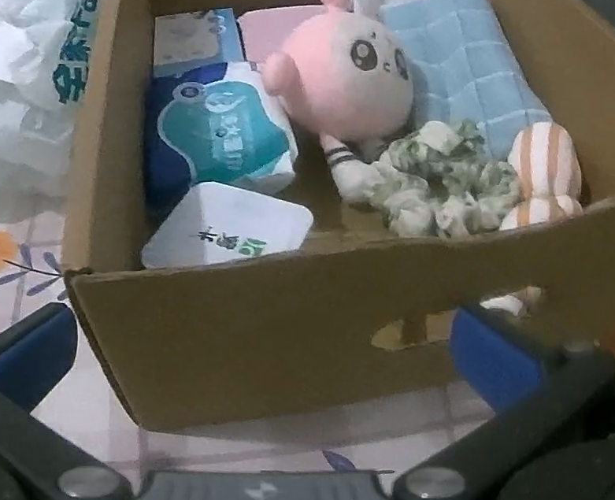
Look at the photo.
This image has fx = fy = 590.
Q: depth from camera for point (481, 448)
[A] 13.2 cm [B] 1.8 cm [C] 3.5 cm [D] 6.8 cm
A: [D] 6.8 cm
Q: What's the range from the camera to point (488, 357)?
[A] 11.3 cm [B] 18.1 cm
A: [A] 11.3 cm
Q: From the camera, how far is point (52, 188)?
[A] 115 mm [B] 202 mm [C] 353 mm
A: [C] 353 mm
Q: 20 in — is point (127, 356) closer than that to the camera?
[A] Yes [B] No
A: [A] Yes
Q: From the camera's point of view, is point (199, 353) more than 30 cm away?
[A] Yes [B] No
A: [B] No
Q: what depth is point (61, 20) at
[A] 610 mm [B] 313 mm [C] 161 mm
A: [B] 313 mm
